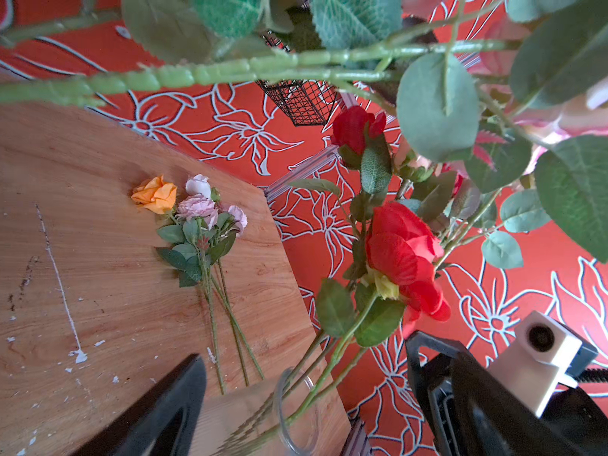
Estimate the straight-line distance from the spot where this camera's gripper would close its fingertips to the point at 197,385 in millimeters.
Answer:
45

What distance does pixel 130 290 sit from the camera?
37.7 centimetres

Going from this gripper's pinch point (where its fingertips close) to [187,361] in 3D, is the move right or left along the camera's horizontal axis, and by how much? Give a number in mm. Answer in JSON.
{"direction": "left", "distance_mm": 47}

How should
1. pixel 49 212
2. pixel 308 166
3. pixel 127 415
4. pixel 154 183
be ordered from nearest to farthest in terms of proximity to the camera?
pixel 127 415 → pixel 49 212 → pixel 154 183 → pixel 308 166

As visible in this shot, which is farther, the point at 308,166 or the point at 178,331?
the point at 308,166

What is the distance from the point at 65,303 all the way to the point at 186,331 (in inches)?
6.01

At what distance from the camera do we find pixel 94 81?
78mm

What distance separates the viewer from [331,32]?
0.281ft

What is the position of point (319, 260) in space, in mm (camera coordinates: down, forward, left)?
(98, 859, -58)

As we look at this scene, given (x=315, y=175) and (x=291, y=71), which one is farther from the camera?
(x=315, y=175)

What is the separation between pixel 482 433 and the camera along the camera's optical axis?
0.251 feet

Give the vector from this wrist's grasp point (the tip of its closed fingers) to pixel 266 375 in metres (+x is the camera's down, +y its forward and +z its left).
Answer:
(0.220, 0.421, 0.079)

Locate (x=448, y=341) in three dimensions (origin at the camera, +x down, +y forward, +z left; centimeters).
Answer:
(9.6, 22.4, -13.2)

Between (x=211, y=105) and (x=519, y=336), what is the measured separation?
0.621 m

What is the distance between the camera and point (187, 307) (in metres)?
0.442

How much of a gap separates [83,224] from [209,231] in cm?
19.1

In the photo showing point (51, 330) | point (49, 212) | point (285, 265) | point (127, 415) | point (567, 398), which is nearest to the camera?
point (127, 415)

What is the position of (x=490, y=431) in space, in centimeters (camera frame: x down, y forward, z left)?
(5.9, 7.6, -5.8)

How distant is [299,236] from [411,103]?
0.817 meters

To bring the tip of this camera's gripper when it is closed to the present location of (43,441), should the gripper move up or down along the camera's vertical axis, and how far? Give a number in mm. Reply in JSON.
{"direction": "down", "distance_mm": 129}

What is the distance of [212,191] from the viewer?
21.76 inches

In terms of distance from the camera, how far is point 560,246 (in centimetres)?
57.6

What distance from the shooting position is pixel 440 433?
186 millimetres

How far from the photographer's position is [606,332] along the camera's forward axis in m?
0.526

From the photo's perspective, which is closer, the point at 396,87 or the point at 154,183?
the point at 396,87

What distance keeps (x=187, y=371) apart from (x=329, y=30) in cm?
11.7

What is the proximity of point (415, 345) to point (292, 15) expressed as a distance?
0.750 feet
